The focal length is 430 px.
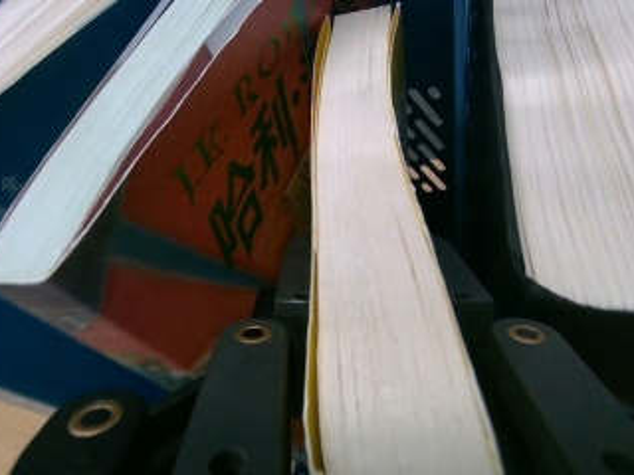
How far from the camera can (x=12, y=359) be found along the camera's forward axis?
125 mm

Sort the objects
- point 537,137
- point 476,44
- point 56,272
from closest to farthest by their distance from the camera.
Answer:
1. point 56,272
2. point 537,137
3. point 476,44

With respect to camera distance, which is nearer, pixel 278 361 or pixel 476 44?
pixel 278 361

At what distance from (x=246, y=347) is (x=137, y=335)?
23mm

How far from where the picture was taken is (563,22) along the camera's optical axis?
0.118 meters

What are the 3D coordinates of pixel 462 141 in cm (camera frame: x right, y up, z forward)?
(4.2, 2.8, 12.3)

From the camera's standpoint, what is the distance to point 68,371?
0.464 ft

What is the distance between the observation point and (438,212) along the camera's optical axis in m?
0.308

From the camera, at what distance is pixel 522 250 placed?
79mm

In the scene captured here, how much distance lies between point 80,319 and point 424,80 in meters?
0.206

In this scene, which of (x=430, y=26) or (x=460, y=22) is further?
(x=430, y=26)

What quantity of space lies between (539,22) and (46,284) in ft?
0.449

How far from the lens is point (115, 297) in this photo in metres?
0.075

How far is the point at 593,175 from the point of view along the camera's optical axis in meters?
0.085

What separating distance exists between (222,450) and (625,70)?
4.63 inches

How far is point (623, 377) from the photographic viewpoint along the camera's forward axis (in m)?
0.073

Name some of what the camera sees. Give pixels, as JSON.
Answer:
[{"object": "red book", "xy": [207, 198]}, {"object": "yellow-covered book", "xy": [373, 260]}]

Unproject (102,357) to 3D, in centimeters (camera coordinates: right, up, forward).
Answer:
(-7.3, -4.1, 14.8)
